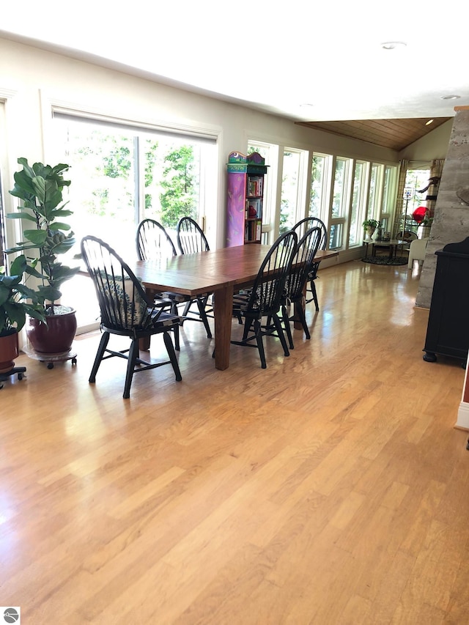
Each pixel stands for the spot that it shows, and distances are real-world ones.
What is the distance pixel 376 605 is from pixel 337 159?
808 centimetres

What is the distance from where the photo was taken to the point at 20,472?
2348 millimetres

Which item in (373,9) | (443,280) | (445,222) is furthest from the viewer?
(445,222)

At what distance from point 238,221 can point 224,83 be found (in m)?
1.65

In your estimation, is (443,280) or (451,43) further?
(443,280)

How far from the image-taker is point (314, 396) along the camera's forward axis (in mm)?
3320

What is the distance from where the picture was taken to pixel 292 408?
10.2ft

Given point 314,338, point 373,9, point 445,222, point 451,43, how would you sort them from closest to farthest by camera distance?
point 373,9
point 451,43
point 314,338
point 445,222

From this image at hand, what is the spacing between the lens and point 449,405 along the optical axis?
10.7 feet

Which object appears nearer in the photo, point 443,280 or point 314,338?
point 443,280

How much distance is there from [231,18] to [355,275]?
5570mm

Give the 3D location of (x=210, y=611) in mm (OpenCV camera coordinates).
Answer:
(-77, 965, 1630)

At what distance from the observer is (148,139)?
16.3 ft

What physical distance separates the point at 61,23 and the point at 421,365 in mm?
3437

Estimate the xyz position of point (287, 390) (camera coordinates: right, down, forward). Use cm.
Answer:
(36, 53, 339)

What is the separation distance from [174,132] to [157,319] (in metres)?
2.57

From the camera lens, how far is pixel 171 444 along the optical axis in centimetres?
264

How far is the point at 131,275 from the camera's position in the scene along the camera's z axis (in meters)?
2.90

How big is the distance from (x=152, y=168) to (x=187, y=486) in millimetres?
3641

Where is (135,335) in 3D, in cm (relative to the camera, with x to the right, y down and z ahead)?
(-62, 14, 316)

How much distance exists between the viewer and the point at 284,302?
13.5 feet

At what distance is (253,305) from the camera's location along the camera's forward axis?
3.77 meters
